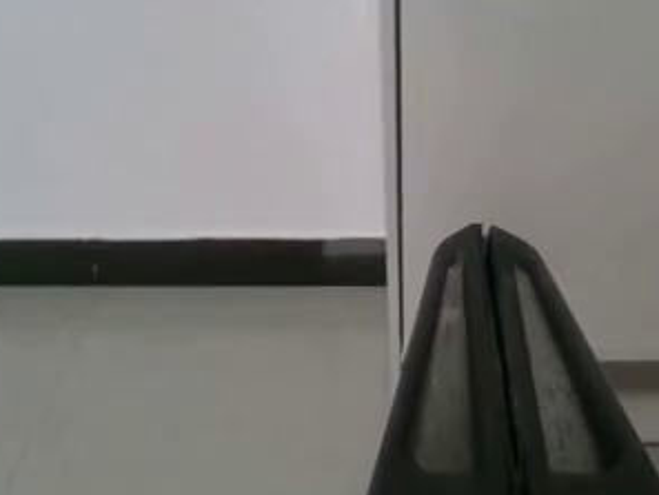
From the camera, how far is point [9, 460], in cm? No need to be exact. 82
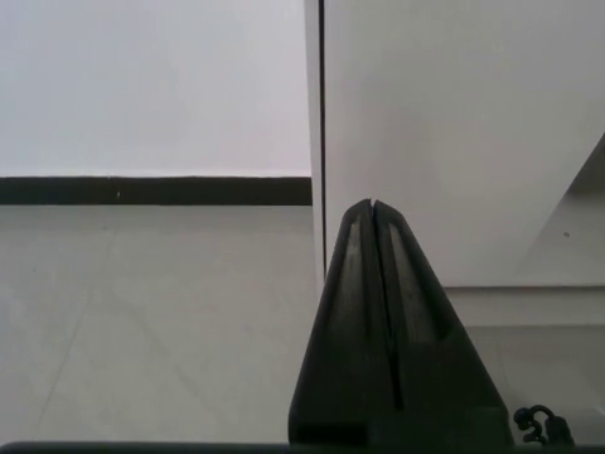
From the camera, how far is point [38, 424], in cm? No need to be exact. 62
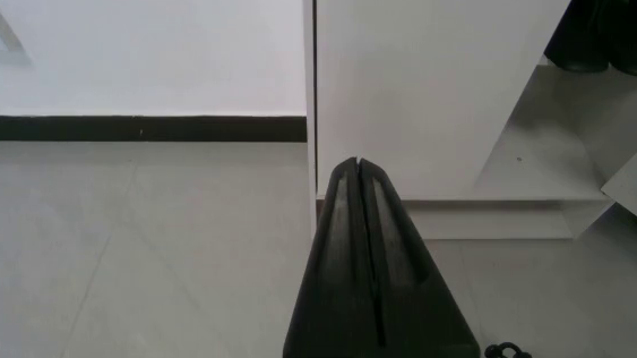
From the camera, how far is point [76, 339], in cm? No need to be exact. 62
